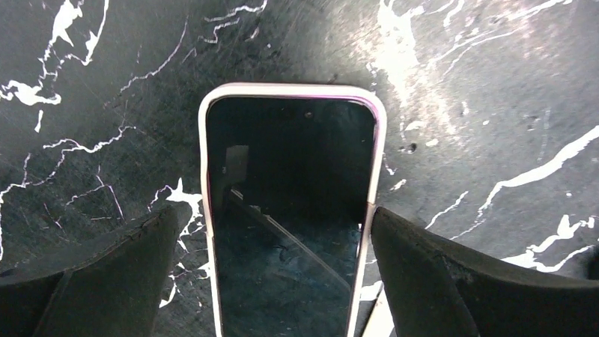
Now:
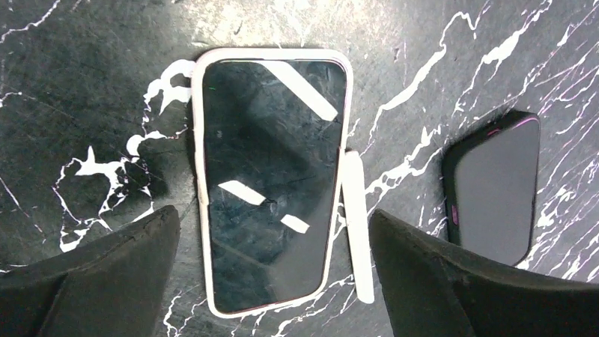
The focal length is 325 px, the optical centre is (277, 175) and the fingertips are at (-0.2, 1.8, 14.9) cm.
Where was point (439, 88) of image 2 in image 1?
[597, 170]
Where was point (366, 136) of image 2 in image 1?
[473, 213]
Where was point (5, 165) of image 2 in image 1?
[117, 182]
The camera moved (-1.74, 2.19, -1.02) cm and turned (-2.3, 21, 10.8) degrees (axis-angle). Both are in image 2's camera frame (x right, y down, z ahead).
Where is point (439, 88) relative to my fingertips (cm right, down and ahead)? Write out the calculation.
Same point in image 1: (597, 170)
Lens distortion: small
With the camera's turn undone = (597, 170) rotated by (2.3, -21, -10.8) degrees = (414, 122)
Shift in y = 122 − 88 = 34 px
Pixels from centre = 122 − 175 = -53 px
Depth = (focal length × move down − pixels from centre × move ahead) / shift = (325 × 2.19 − (-53) × (-1.02)) / 34 = (711.75 − 54.06) / 34 = 657.69 / 34 = 19.3 cm
Right of the camera = (x − centre x) × depth / focal length = (439 − 277) × 19.3 / 325 = 9.6 cm
Down from the camera = (y − centre y) × depth / focal length = (88 − 175) × 19.3 / 325 = -5.2 cm
From the fingertips = (right, down, depth) − fingertips = (9.6, -5.2, 19.3) − (-0.2, 1.8, 14.9) = (9.8, -7.0, 4.4) cm
Between the fingers? no
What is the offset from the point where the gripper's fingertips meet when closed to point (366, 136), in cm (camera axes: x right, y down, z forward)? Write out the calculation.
Same point in image 1: (473, 213)
Lens distortion: small
With the camera's turn undone = (473, 213) rotated by (2.3, -21, -10.8) degrees = (337, 174)
Shift in y = 174 − 136 = 38 px
Pixels from centre = 174 − 175 = -1 px
Depth = (focal length × move down − pixels from centre × move ahead) / shift = (325 × 2.19 − (-1) × (-1.02)) / 38 = (711.75 − 1.02) / 38 = 710.73 / 38 = 18.7 cm
Right of the camera = (x − centre x) × depth / focal length = (366 − 277) × 18.7 / 325 = 5.1 cm
Down from the camera = (y − centre y) × depth / focal length = (136 − 175) × 18.7 / 325 = -2.2 cm
From the fingertips = (right, down, depth) − fingertips = (5.1, -2.2, 18.7) − (-0.2, 1.8, 14.9) = (5.3, -4.0, 3.8) cm
Between the fingers? no
